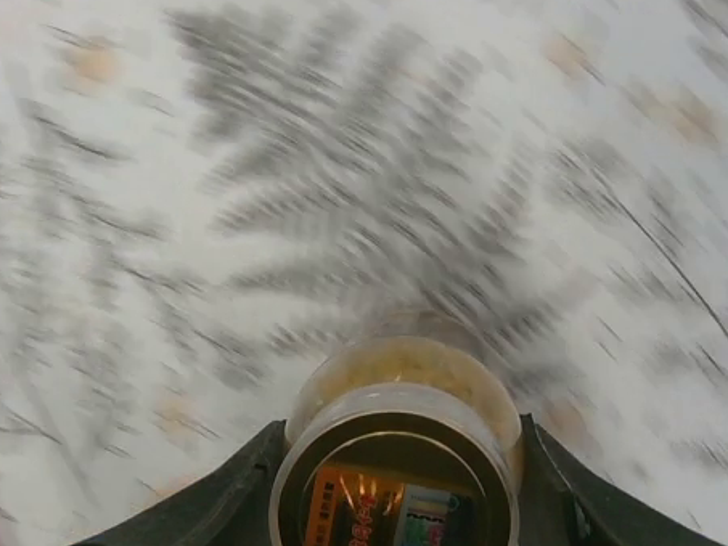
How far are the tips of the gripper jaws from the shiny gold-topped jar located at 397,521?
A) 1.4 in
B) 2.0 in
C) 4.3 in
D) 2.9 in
B
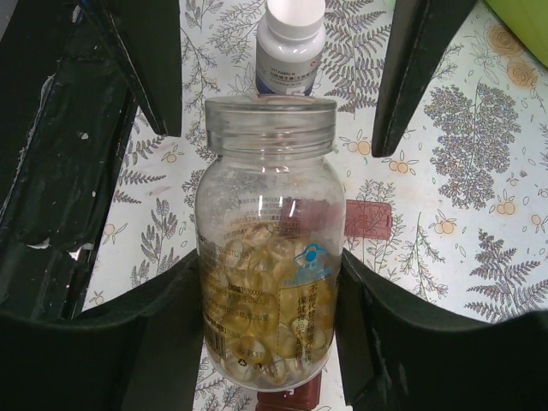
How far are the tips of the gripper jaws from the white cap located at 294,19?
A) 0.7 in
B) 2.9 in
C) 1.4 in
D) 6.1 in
D
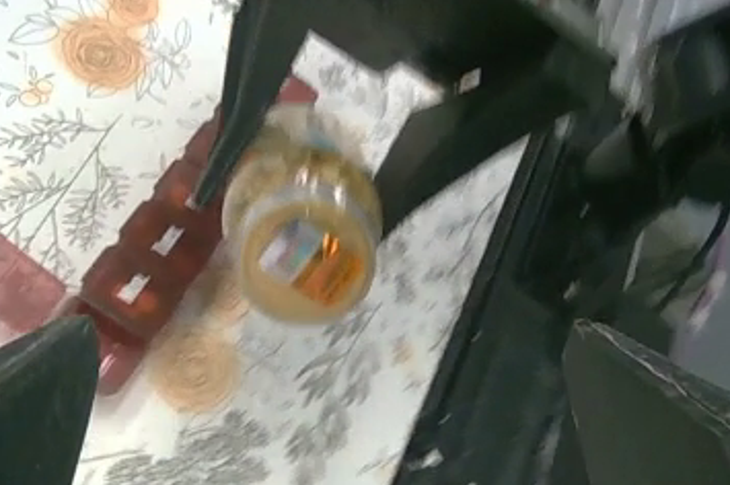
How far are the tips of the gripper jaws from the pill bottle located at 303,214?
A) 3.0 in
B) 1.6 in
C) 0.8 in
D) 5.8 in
A
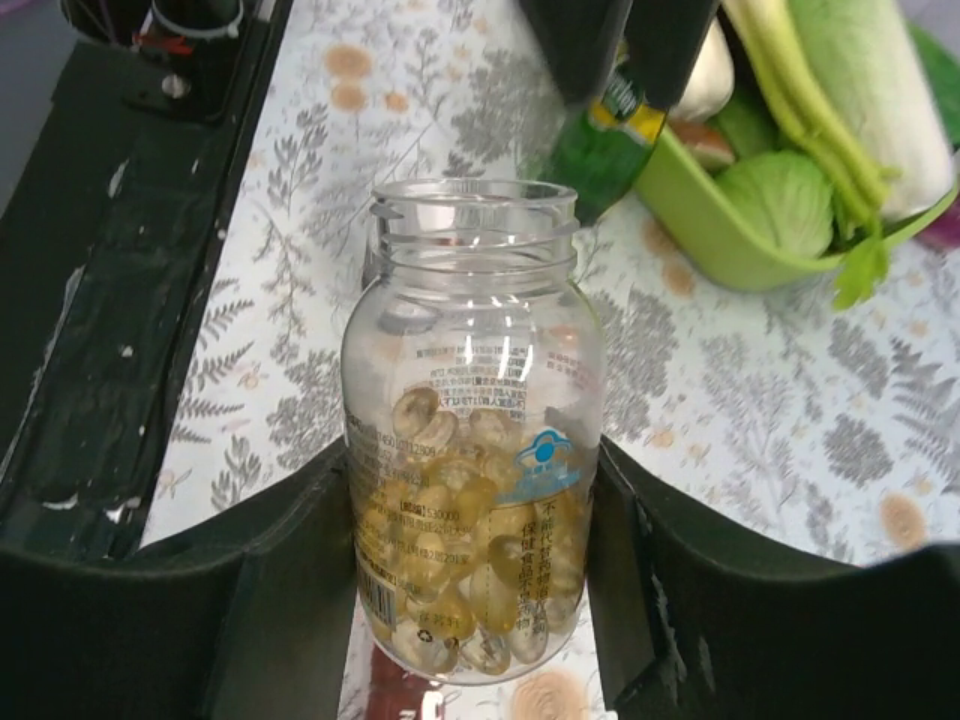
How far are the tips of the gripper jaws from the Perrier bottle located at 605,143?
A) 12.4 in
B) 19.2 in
A
